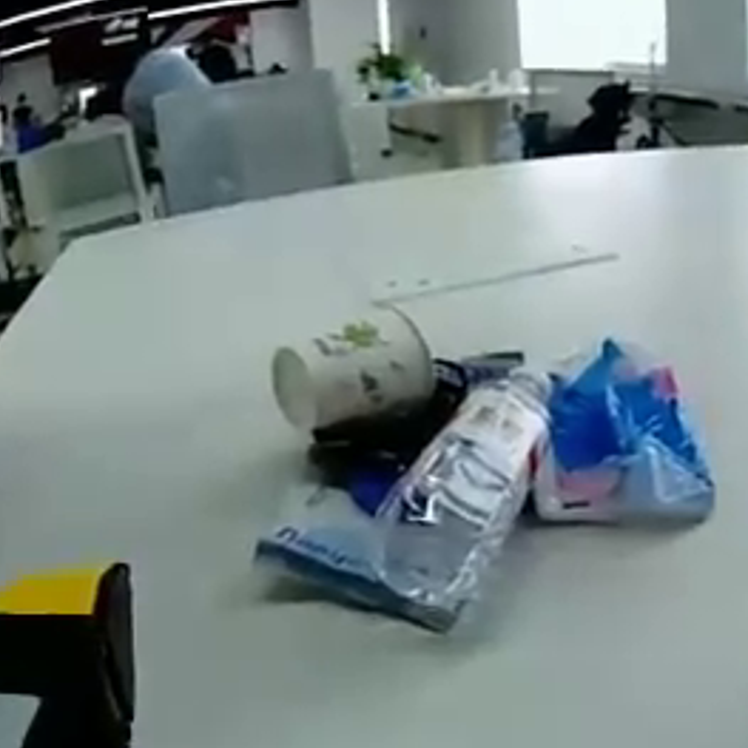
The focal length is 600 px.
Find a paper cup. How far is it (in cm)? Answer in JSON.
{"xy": [365, 368], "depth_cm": 34.5}
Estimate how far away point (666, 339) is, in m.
0.49
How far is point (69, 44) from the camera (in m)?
2.67
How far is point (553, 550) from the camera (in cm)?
29.0
